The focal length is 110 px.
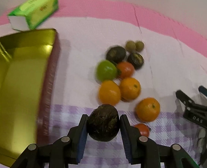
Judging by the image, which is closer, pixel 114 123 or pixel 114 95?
pixel 114 123

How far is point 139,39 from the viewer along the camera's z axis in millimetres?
271

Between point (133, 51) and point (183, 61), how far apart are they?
169 mm

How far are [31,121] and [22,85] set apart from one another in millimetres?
72

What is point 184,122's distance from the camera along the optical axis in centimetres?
19.2

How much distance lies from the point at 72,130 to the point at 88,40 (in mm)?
208

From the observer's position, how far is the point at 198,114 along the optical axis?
14.3 cm

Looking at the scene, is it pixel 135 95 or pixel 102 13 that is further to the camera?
pixel 102 13

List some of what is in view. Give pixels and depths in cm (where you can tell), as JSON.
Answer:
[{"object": "small red tomato", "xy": [142, 128], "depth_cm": 15.3}, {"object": "open gold toffee tin", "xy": [6, 91]}, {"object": "green tissue pack", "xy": [36, 10], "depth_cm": 21.0}, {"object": "green tomato", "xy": [106, 70], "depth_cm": 18.0}, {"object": "dark brown wrinkled fruit", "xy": [102, 122], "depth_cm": 10.3}]

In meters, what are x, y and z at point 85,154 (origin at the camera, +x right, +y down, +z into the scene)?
(-0.028, 0.108, 0.149)

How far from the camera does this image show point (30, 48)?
0.213 meters

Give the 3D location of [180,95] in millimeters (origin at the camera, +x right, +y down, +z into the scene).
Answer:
(163, 22, 199)

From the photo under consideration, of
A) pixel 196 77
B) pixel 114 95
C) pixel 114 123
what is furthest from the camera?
pixel 196 77

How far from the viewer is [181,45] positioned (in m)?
0.300

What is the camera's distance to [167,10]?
1.128 feet

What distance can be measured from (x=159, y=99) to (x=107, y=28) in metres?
0.214

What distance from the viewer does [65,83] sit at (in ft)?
0.636

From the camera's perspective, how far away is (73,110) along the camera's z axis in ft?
0.577
